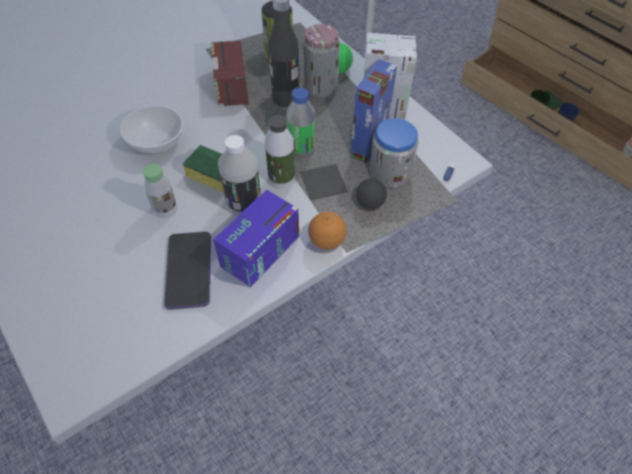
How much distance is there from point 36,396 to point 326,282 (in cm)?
107.6

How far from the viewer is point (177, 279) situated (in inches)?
36.08

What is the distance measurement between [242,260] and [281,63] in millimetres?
442

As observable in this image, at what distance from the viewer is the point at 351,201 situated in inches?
40.32

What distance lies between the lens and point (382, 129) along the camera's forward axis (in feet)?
3.214

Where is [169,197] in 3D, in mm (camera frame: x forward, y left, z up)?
(969, 252, 69)

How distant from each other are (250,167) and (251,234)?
0.387 ft

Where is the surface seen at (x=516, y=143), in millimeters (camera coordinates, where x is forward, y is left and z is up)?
(2179, -818, 382)

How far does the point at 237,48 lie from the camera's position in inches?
46.21

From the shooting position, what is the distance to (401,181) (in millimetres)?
1028

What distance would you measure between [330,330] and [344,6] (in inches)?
69.94

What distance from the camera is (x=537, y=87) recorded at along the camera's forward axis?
2.358 meters

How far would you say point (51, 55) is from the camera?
126.4cm

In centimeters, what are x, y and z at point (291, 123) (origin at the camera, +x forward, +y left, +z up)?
(102.1, 4.6, 21.0)

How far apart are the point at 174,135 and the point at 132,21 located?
42.5 cm

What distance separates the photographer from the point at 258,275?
0.915 m

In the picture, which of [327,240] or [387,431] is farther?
[387,431]

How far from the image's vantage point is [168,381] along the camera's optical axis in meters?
1.603

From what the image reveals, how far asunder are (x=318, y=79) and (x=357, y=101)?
20.8 centimetres
